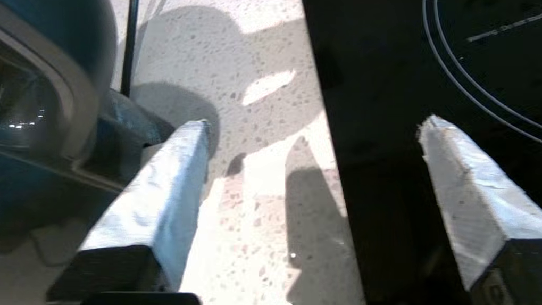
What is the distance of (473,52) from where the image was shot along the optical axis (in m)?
0.187

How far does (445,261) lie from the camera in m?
0.154

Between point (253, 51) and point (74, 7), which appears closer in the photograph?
point (74, 7)

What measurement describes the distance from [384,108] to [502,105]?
0.193ft

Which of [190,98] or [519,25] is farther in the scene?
[190,98]

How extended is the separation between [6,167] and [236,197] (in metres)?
0.116

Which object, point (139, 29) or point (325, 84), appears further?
point (139, 29)

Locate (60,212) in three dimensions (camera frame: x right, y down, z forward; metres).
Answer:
(-0.092, 0.026, 0.155)

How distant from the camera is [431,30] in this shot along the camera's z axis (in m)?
0.203

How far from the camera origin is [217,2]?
30.3cm

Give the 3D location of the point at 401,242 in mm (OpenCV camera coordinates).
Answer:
(63, 44, 165)

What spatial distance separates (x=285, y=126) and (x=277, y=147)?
1.5cm

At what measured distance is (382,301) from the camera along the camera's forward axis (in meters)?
0.158

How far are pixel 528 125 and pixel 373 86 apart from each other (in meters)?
0.081

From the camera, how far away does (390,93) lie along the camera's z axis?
198 millimetres

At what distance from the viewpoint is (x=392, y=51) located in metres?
0.209

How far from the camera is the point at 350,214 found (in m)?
0.180

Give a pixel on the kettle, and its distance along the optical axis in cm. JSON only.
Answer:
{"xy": [24, 58], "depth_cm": 12.0}
